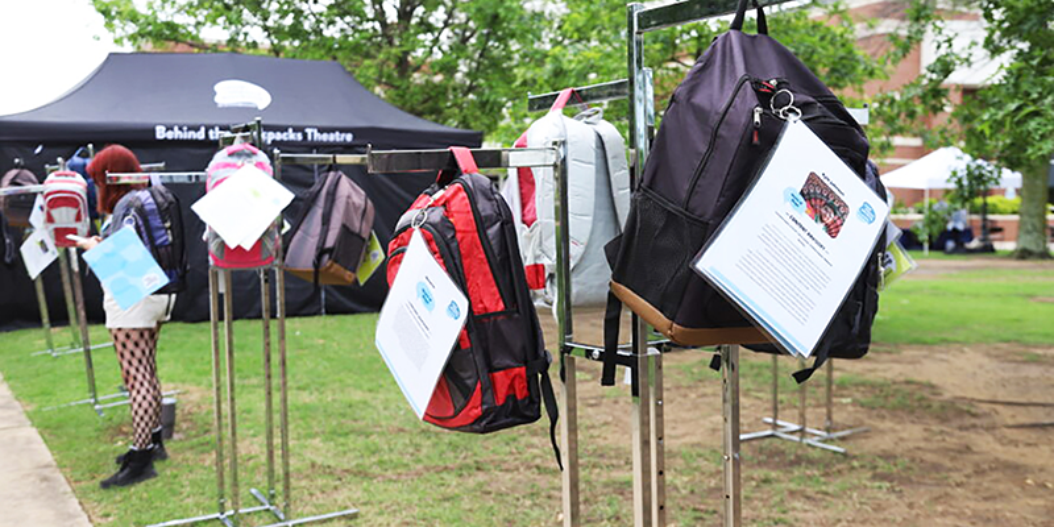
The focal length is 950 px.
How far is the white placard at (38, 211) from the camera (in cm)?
807.0
